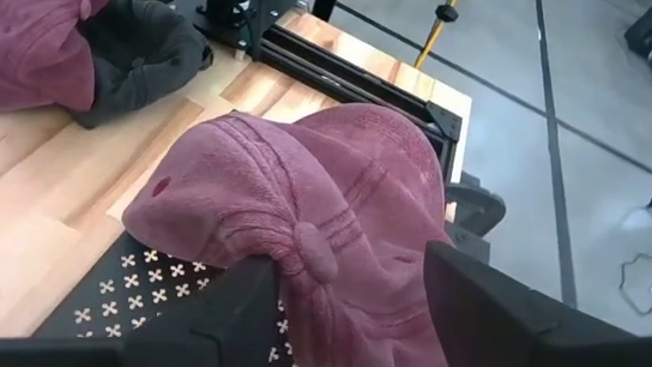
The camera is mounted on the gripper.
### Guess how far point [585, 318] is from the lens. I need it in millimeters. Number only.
65

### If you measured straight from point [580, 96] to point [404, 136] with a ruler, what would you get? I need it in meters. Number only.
3.381

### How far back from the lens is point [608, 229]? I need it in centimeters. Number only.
209.8

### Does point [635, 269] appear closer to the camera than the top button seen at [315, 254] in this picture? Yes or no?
no

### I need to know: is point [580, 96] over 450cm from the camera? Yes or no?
no

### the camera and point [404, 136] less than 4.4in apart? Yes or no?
no

